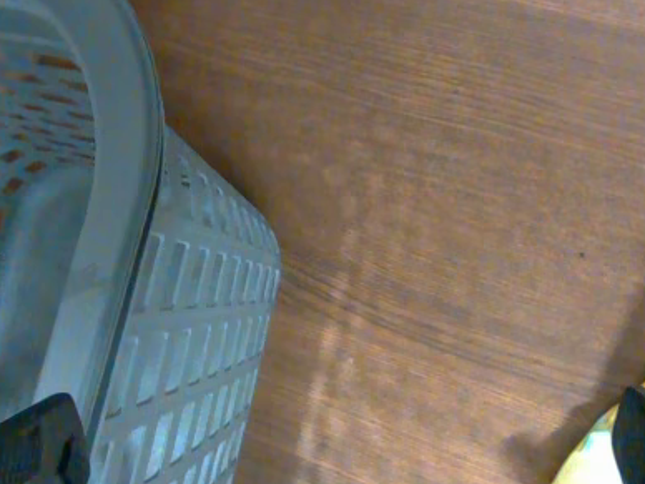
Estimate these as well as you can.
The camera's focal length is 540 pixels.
Prompt: Is the grey slatted basket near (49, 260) further left than the gripper is?
Response: yes

